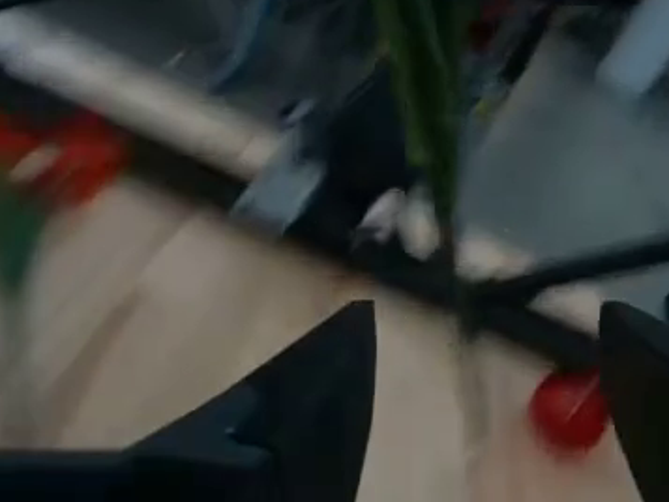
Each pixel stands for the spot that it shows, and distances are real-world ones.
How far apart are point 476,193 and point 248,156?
2.251 m

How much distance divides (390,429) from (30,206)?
0.303 m

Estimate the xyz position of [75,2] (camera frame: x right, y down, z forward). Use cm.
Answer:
(-109.7, -107.3, 278.2)

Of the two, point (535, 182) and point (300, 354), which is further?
point (535, 182)

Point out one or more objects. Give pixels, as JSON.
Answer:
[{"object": "stem", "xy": [420, 92]}]

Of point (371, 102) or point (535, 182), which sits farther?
point (535, 182)

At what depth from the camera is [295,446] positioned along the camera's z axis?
66 millimetres

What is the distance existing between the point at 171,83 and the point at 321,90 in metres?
0.787

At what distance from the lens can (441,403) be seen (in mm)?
489

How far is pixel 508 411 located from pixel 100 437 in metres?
0.315

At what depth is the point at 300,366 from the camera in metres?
0.080

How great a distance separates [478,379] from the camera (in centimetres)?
52.8

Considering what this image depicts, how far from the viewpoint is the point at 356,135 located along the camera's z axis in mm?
504

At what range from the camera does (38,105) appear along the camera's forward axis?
57.8 centimetres

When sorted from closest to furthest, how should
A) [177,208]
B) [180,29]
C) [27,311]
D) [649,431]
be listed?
[649,431], [27,311], [177,208], [180,29]

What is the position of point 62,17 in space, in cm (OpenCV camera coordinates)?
(-108.5, -95.0, 263.2)

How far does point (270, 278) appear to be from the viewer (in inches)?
20.95

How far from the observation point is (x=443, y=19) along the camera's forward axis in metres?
0.145
